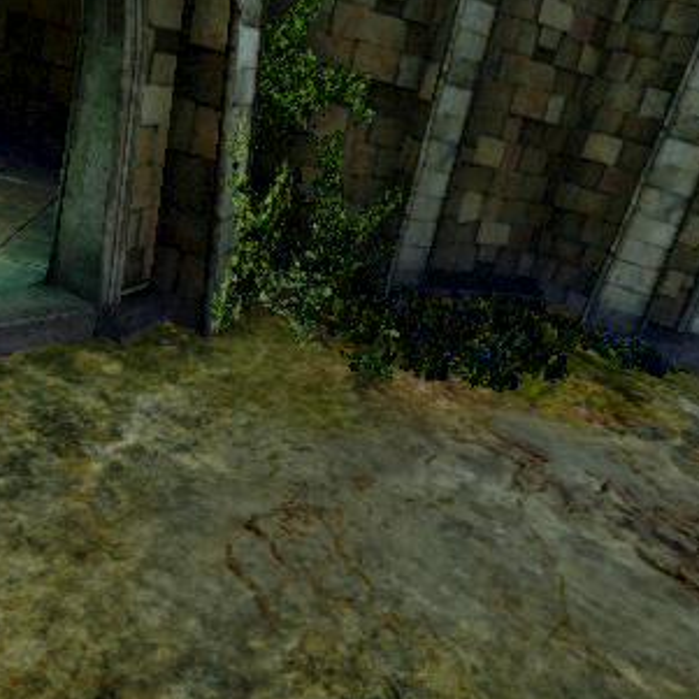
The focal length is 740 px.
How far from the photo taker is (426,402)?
800cm

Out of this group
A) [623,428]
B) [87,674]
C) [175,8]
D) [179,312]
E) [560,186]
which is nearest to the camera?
[87,674]

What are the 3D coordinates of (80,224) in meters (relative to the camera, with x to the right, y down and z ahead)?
(-2.73, -1.28, 7.28)

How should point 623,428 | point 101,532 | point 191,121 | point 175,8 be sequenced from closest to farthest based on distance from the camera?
1. point 101,532
2. point 175,8
3. point 191,121
4. point 623,428

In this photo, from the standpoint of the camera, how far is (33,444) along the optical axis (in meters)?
5.61

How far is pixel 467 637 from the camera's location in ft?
16.3

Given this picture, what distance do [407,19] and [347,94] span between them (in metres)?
1.40

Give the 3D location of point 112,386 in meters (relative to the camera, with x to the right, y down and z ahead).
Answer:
(-2.20, 0.33, 6.75)

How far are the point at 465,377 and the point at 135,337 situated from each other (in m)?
3.78

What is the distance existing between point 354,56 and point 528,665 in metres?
7.78

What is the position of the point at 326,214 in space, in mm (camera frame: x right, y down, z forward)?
(-349, -1890, 10232)

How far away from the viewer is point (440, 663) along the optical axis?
15.4ft

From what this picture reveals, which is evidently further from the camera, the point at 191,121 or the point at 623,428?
the point at 623,428

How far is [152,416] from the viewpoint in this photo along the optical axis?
6460 millimetres

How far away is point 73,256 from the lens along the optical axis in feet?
24.4

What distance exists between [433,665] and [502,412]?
407cm

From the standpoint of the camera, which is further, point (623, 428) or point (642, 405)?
point (642, 405)

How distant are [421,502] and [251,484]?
4.68 ft

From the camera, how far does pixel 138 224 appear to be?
764 centimetres

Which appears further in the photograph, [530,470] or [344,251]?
[344,251]

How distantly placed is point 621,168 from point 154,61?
332 inches

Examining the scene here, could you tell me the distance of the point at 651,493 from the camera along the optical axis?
7588 mm

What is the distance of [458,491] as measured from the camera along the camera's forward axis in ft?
21.5
